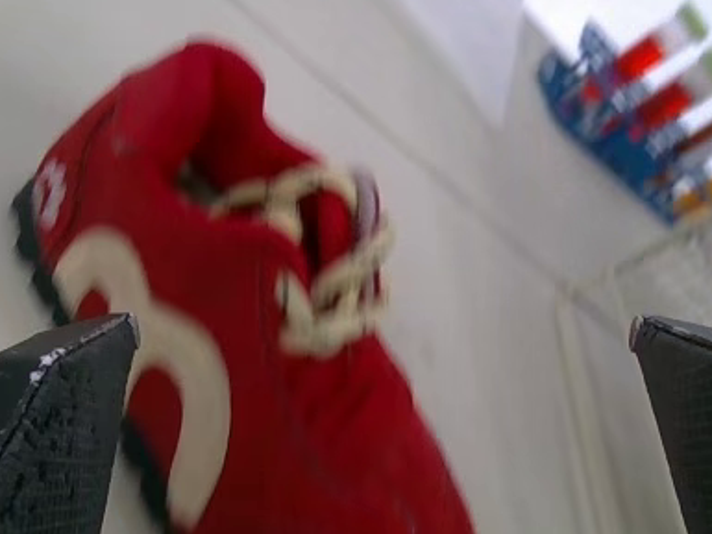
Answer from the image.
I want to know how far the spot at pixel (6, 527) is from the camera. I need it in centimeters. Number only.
6.1
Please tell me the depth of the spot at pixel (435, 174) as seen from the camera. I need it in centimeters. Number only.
34.5
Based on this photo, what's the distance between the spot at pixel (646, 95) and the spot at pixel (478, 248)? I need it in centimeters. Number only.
35.1
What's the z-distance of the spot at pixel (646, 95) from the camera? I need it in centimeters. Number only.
61.0
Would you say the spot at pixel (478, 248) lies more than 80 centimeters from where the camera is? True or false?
False
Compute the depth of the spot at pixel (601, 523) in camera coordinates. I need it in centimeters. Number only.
29.8
